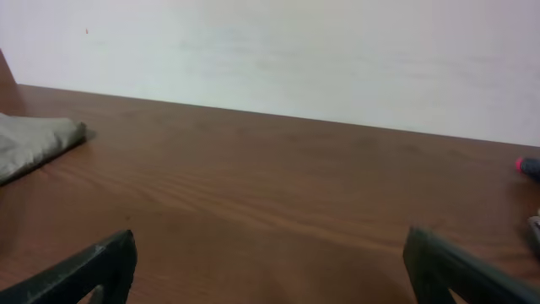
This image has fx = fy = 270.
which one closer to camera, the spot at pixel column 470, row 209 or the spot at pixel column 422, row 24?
The spot at pixel column 470, row 209
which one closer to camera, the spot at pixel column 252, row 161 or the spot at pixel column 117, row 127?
The spot at pixel column 252, row 161
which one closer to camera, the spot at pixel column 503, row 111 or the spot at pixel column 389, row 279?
The spot at pixel column 389, row 279
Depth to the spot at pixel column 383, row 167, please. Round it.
Approx. 44 centimetres
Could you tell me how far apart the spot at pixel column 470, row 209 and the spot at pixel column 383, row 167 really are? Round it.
Approx. 13 centimetres
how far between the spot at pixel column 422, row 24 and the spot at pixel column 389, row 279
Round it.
Approx. 43 centimetres
